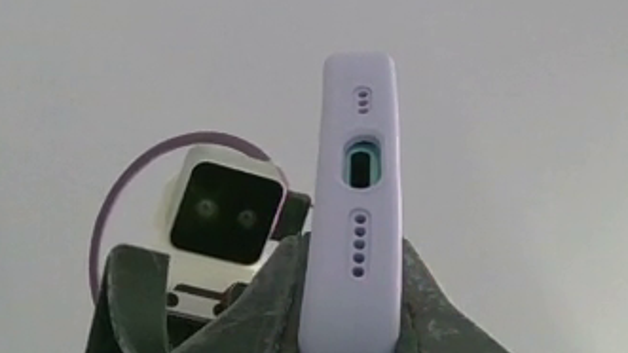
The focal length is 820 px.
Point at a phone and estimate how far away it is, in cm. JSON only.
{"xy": [359, 194], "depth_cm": 11.4}
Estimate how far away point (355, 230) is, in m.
0.11
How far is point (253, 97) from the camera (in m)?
0.84
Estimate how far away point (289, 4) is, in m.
0.84
